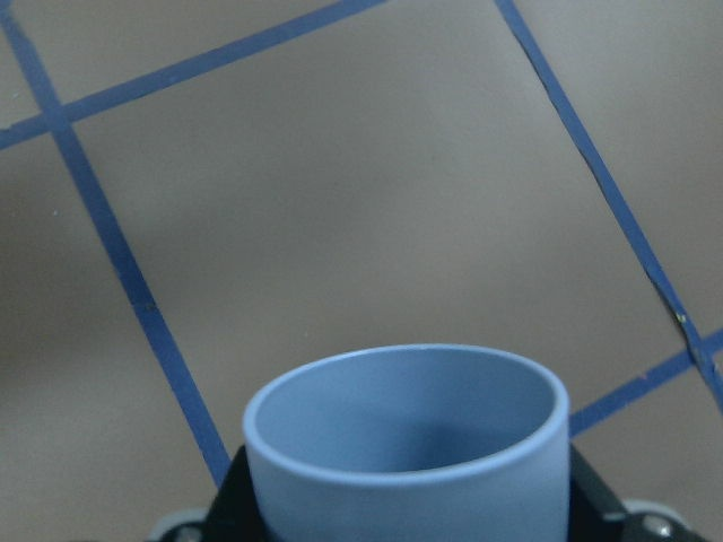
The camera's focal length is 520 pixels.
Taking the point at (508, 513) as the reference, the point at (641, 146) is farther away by 19.6 cm.
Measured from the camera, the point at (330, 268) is 25.6 cm away.
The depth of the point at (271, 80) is 26.5 cm.
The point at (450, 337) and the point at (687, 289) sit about 13.7 cm from each other.
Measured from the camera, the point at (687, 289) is 28.3 cm away.
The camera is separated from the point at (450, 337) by 26.0 cm.
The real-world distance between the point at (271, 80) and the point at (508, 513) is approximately 23.2 cm.
